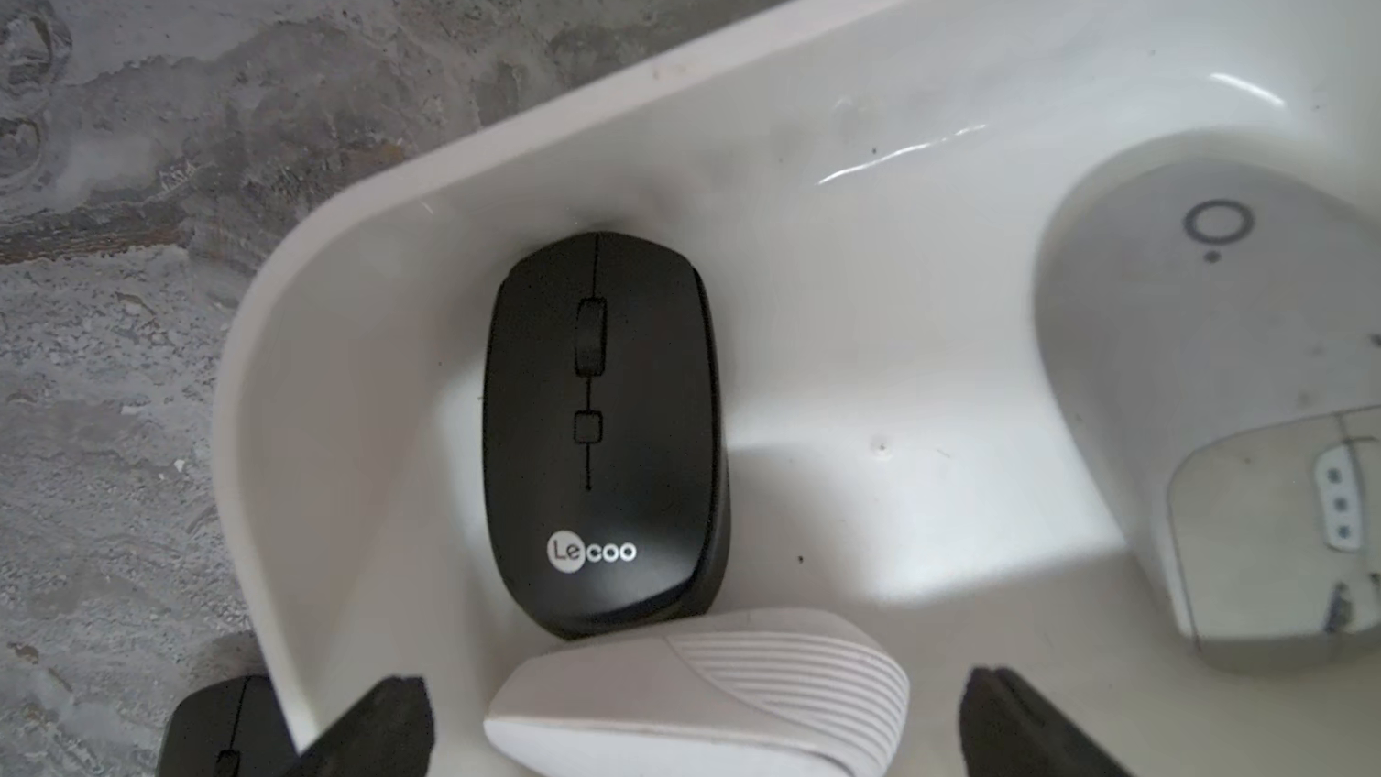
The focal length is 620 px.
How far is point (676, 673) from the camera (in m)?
0.127
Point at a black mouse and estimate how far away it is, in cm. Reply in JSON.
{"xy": [604, 418], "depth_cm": 13.8}
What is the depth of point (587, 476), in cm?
13.8
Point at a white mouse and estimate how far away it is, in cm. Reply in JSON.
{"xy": [1276, 376], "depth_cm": 11.2}
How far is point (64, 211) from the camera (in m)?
0.179
